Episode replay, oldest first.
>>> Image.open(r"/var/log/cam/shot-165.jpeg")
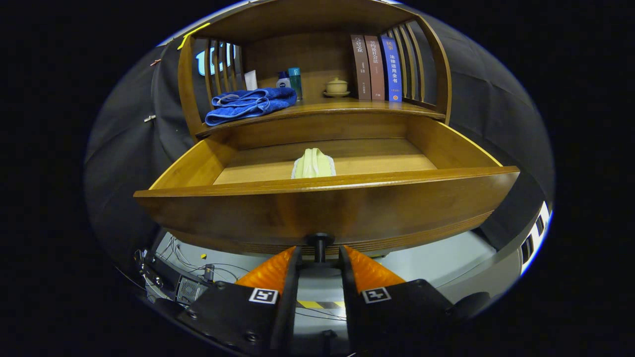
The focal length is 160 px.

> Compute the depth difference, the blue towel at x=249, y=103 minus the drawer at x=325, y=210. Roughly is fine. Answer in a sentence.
The extra depth of the blue towel at x=249, y=103 over the drawer at x=325, y=210 is 15 centimetres.
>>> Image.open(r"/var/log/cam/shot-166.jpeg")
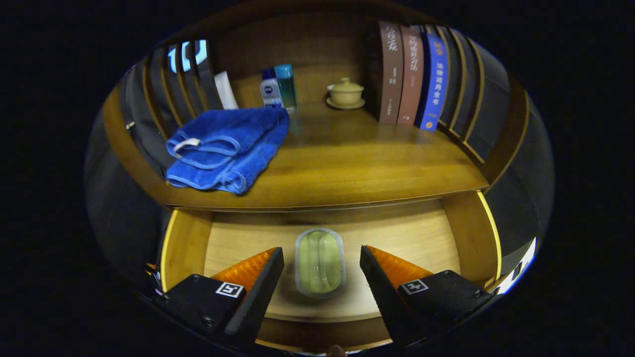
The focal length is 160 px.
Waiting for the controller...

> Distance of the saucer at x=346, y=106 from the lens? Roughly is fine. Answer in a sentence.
Looking through the camera, the saucer at x=346, y=106 is about 31 centimetres away.
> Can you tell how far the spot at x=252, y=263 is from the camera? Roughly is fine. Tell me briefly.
The scene depth at the spot at x=252, y=263 is 10 centimetres.
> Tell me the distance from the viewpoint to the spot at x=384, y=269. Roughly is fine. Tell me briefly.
The depth of the spot at x=384, y=269 is 9 centimetres.
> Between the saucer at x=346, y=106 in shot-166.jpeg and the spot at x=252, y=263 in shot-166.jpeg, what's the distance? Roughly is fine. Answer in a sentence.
The real-world distance between the saucer at x=346, y=106 in shot-166.jpeg and the spot at x=252, y=263 in shot-166.jpeg is approximately 35 centimetres.
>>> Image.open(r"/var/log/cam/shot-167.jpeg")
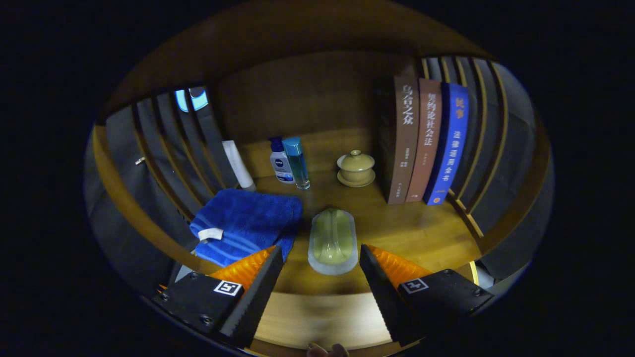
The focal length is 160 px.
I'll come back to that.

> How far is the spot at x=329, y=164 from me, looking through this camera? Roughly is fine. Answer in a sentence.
The camera is separated from the spot at x=329, y=164 by 43 centimetres.
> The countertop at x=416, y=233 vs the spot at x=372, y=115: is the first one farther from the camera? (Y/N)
N
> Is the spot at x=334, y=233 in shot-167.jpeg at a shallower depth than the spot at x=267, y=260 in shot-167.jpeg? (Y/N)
N
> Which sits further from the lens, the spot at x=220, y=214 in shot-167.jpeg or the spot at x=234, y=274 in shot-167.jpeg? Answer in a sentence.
Measured from the camera, the farther of the spot at x=234, y=274 in shot-167.jpeg and the spot at x=220, y=214 in shot-167.jpeg is the spot at x=220, y=214 in shot-167.jpeg.
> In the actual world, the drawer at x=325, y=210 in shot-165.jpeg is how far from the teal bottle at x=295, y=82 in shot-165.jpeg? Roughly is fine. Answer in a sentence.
The real-world distance between the drawer at x=325, y=210 in shot-165.jpeg and the teal bottle at x=295, y=82 in shot-165.jpeg is approximately 50 centimetres.
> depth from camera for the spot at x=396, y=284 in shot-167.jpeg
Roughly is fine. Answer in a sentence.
Relative to the camera, the spot at x=396, y=284 in shot-167.jpeg sits at a depth of 7 centimetres.
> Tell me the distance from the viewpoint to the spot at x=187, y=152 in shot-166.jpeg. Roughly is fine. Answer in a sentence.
As far as I can tell, the spot at x=187, y=152 in shot-166.jpeg is 18 centimetres from the camera.
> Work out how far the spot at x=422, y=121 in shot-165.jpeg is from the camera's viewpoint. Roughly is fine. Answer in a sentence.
The distance between the lens and the spot at x=422, y=121 in shot-165.jpeg is 28 centimetres.
